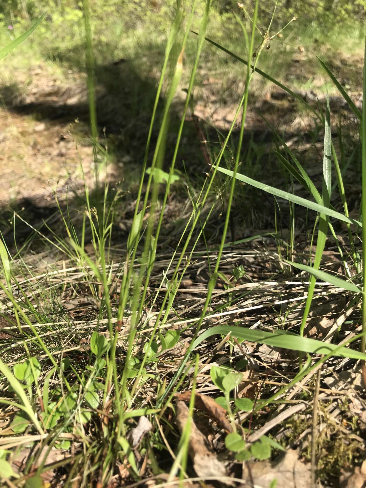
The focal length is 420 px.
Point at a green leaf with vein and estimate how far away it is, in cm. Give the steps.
Location: (289, 197)
Endpoints: (212, 165), (360, 225)
Size in the image = sqrt((360 - 212)**2 + (225 - 165)**2) = 160 px
Real size ~ 9.3 cm
Depth = focal length * real size / size in the image = 420 * 9.3 / 160 = 24.4 cm
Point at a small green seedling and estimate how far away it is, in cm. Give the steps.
Location: (241, 406)
Endpoints: (216, 366), (257, 459)
Size in the image = sqrt((257 - 216)**2 + (459 - 366)**2) = 102 px
Real size ~ 5.1 cm
Depth = focal length * real size / size in the image = 420 * 5.1 / 102 = 21.0 cm
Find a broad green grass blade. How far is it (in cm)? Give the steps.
Location: (322, 217)
Endpoints: (301, 368), (326, 94)
Size in the image = sqrt((326 - 301)**2 + (368 - 94)**2) = 275 px
Real size ~ 15.5 cm
Depth = focal length * real size / size in the image = 420 * 15.5 / 275 = 23.7 cm
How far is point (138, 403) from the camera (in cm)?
23.3
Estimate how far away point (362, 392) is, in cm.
22.5
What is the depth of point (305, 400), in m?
0.223
